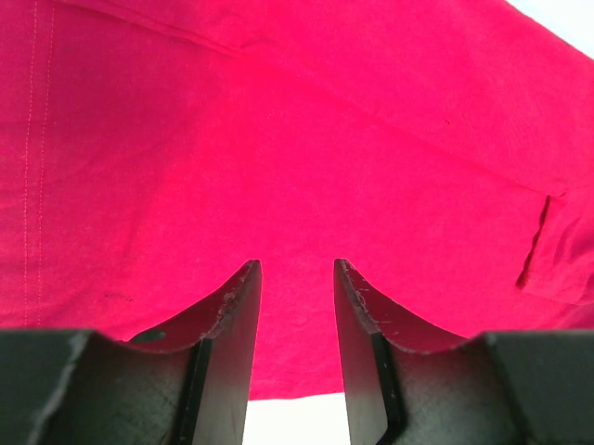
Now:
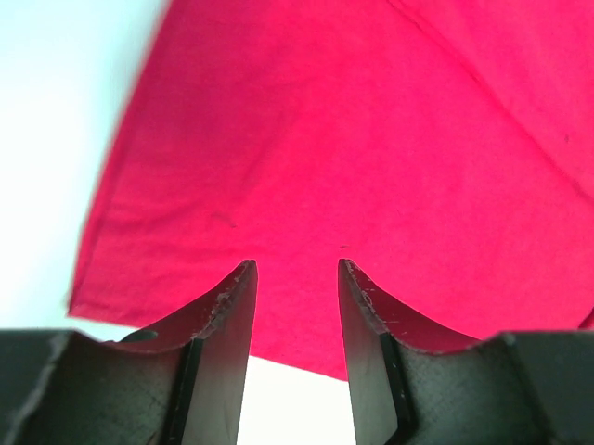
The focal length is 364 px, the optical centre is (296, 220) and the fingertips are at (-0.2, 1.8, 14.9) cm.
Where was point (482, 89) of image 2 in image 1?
[342, 105]
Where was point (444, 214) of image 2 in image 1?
[344, 226]
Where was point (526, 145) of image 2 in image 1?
[405, 139]
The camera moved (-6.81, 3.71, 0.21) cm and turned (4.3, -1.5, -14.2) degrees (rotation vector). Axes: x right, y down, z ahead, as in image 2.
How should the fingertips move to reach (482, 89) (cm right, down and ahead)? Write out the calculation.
In image 1: (342, 105)
Lens distortion: small
With the camera's turn undone = (342, 105) rotated by (-4.3, 1.5, 14.2) degrees = (374, 149)
Parallax in x = 374 - 482 = -108 px
Pixels from centre = 374 - 296 = 78 px
Depth = (focal length * move right - pixels from centre * move ahead) / parallax = (364 * (-6.81) - 78 * 0.21) / (-108) = (-2478.84 - 16.38) / (-108) = -2495.22 / (-108) = 23.1 cm
Right of the camera ~ 12.0 cm
Down from the camera ~ -8.4 cm
From the fingertips = (right, down, depth) - fingertips = (12.0, -8.4, 23.1) - (-0.2, 1.8, 14.9) = (12.2, -10.2, 8.2) cm
Would closing now pinch that exact spot? no
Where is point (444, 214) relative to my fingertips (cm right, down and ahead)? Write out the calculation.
In image 1: (344, 226)
Lens distortion: small
With the camera's turn undone = (344, 226) rotated by (-4.3, 1.5, 14.2) degrees = (348, 266)
Parallax in x = 348 - 444 = -96 px
Pixels from centre = 348 - 296 = 52 px
Depth = (focal length * move right - pixels from centre * move ahead) / parallax = (364 * (-6.81) - 52 * 0.21) / (-96) = (-2478.84 - 10.92) / (-96) = -2489.76 / (-96) = 25.9 cm
Right of the camera = (x - centre x) * depth / focal length = (444 - 296) * 25.9 / 364 = 10.5 cm
Down from the camera = (y - centre y) * depth / focal length = (214 - 220) * 25.9 / 364 = -0.4 cm
From the fingertips = (right, down, depth) - fingertips = (10.5, -0.4, 25.9) - (-0.2, 1.8, 14.9) = (10.7, -2.2, 11.0) cm
Would closing now pinch that exact spot? no
